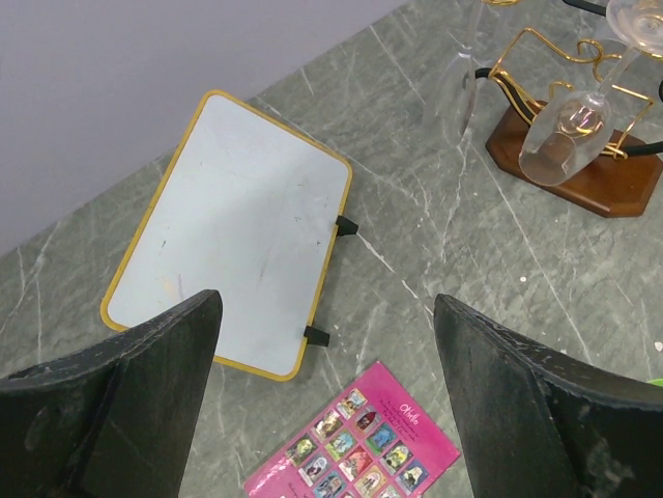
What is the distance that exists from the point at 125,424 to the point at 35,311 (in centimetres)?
57.2

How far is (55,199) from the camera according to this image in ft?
1.856

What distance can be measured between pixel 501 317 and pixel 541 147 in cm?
19.8

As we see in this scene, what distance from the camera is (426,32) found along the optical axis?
686mm

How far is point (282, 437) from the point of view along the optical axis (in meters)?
0.450

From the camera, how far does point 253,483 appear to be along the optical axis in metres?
0.430

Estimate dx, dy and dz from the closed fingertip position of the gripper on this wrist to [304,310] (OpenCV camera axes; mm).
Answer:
(-32, 50, 322)

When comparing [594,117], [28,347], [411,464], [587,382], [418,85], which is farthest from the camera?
[418,85]

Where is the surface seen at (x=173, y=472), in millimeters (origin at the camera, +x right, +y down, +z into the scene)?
(-43, 60, 110)

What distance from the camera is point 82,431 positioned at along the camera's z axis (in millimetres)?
70

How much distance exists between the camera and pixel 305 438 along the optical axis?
44.2 cm

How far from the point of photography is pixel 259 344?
0.437m

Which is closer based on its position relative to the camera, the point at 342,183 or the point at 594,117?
the point at 594,117

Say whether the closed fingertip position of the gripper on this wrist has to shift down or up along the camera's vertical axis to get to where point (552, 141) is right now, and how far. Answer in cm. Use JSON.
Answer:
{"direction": "up", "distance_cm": 13.1}

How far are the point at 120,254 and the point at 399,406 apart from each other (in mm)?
419

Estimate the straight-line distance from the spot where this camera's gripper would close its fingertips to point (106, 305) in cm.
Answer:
31.3

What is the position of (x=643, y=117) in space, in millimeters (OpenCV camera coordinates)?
(456, -194, 583)

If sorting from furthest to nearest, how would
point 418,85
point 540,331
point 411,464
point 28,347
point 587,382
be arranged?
point 418,85
point 28,347
point 540,331
point 411,464
point 587,382

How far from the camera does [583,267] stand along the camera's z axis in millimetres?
500

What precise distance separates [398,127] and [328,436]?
0.436 m

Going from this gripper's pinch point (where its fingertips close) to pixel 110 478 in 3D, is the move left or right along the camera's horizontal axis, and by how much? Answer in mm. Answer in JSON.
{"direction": "left", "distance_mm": 45}

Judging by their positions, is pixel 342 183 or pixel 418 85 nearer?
pixel 342 183

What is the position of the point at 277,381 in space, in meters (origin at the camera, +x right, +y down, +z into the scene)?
(-0.058, 0.140, 0.439)

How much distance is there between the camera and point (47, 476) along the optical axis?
0.213ft

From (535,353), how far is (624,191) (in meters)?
0.557

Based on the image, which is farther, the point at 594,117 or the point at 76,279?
the point at 76,279

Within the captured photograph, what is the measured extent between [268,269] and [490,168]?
0.342 meters
